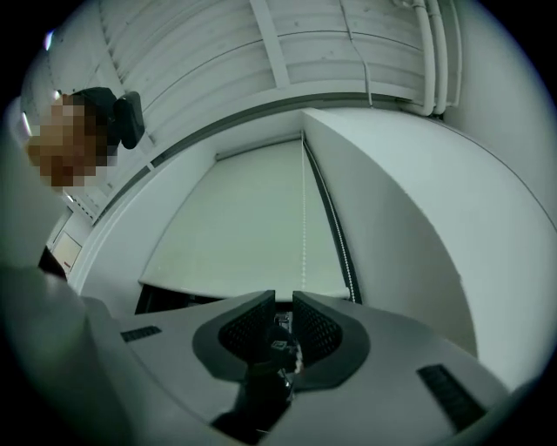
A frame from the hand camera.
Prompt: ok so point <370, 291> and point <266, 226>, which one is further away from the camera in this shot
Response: point <266, 226>

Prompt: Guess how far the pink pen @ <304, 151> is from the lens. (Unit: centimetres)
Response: not found

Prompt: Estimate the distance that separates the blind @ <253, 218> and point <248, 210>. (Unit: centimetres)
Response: roughly 5.5 centimetres

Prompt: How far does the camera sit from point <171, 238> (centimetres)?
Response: roughly 50.9 centimetres

